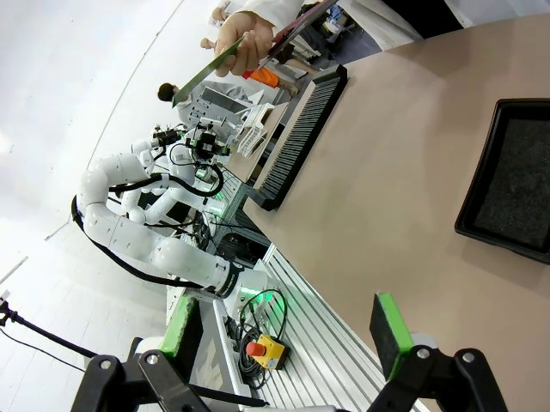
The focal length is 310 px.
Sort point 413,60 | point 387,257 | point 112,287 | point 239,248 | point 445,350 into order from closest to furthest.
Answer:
1. point 445,350
2. point 387,257
3. point 413,60
4. point 239,248
5. point 112,287

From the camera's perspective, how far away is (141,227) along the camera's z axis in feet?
2.961

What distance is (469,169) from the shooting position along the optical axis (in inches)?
14.09

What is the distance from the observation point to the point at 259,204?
873mm

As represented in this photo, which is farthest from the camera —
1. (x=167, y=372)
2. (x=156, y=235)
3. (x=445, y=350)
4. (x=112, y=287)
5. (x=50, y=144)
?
(x=50, y=144)

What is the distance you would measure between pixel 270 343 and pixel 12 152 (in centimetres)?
606.6

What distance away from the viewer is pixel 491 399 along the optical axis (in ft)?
0.215

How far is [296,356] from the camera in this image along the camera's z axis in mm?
744

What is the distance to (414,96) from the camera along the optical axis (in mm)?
529

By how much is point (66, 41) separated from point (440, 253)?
613.7cm

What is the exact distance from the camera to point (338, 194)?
0.633m

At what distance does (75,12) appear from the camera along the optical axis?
12.479ft

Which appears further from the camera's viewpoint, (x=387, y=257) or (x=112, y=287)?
(x=112, y=287)

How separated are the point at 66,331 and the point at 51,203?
320.4 centimetres

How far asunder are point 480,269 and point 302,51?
4577 mm

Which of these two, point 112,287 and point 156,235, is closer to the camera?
point 156,235

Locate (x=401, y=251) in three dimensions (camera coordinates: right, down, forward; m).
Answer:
(0.179, 0.055, 0.416)

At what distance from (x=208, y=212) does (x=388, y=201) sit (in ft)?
5.586

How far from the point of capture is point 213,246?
2.132 meters

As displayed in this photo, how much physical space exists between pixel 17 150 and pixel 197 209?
4698 millimetres

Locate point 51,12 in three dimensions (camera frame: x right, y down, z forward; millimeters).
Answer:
(-4084, -3631, 3621)

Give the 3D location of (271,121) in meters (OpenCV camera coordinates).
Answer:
(-0.033, -0.625, 2.056)

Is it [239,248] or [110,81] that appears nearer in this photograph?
[239,248]
